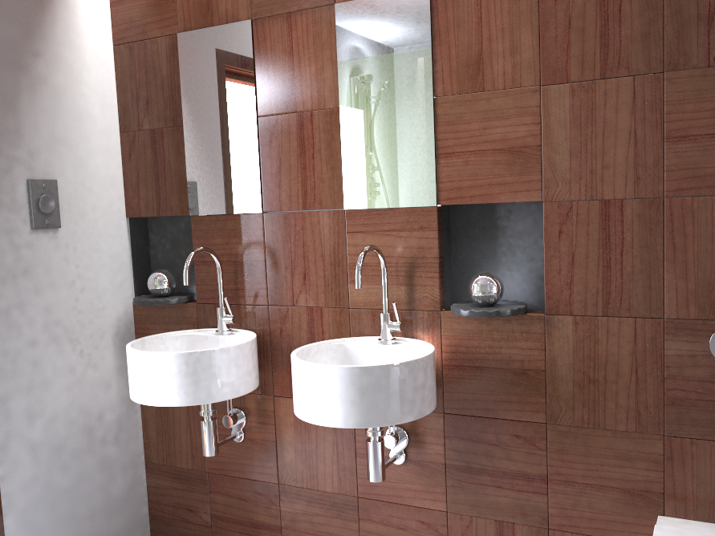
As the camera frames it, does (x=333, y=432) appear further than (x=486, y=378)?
Yes

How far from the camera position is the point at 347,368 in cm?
185

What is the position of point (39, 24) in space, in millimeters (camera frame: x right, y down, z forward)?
(-1049, -804, 2389)

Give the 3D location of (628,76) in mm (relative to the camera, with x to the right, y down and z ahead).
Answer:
(711, -501, 1851)

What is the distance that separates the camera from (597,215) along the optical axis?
6.27 ft

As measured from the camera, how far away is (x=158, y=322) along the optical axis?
2.70 metres

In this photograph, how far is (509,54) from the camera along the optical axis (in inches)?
78.0

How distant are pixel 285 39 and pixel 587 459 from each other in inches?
62.4

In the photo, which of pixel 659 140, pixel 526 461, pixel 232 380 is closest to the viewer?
pixel 659 140

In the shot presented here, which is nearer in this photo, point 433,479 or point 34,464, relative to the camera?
point 433,479

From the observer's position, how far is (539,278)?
2119 mm

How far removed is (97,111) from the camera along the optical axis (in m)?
2.60

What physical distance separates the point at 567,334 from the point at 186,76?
1.56 m

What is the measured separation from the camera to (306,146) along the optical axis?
2315 millimetres

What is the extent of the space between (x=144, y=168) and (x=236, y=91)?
1.62 ft

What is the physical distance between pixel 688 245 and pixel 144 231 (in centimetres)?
196

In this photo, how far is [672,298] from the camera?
184 cm

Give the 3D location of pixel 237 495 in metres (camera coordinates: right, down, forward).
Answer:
(-0.44, 0.83, 2.60)

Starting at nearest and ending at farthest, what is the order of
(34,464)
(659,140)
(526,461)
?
(659,140)
(526,461)
(34,464)

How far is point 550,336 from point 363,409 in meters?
0.58

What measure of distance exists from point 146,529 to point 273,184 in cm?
148

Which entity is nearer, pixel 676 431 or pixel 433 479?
pixel 676 431

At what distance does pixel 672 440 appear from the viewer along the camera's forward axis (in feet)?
6.15
